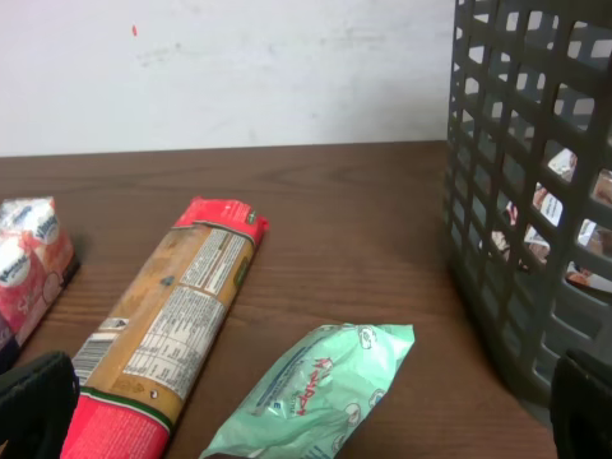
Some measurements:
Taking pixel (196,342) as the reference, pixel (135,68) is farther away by 26.1 cm.
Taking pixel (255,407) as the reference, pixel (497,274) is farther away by 5.1 cm.
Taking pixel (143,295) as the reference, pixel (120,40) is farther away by 21.1 cm.
